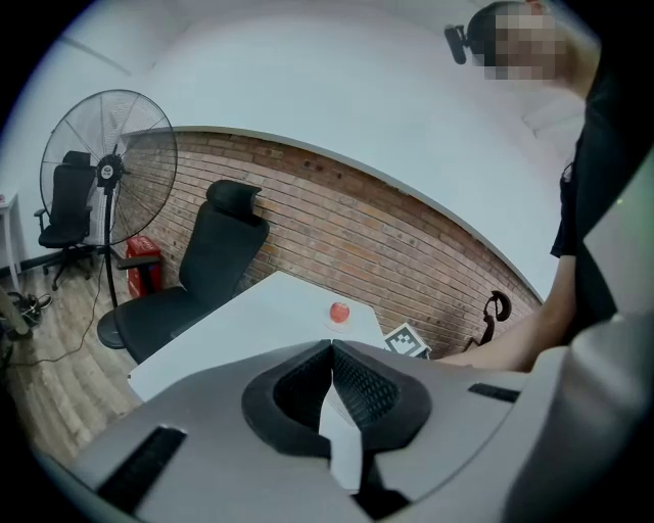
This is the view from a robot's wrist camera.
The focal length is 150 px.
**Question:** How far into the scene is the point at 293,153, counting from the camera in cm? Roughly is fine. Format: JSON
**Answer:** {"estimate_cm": 77}

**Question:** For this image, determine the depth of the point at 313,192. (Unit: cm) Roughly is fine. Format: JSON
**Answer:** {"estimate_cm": 81}

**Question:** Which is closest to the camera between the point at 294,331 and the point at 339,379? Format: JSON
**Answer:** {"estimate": "point at 339,379"}

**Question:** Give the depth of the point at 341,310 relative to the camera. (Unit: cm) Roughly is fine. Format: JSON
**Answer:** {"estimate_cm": 58}

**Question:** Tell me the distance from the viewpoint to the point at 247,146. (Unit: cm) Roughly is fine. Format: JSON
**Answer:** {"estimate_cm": 76}

